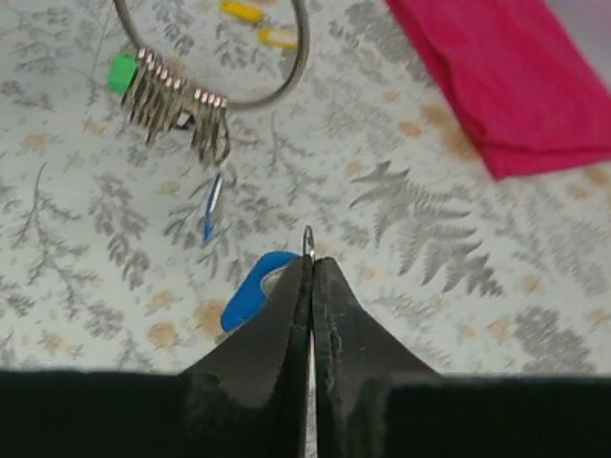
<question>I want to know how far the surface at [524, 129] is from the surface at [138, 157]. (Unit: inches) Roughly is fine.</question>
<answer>Estimated: 14 in.</answer>
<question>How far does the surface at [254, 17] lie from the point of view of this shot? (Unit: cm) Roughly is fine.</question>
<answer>Somewhere near 62 cm.</answer>
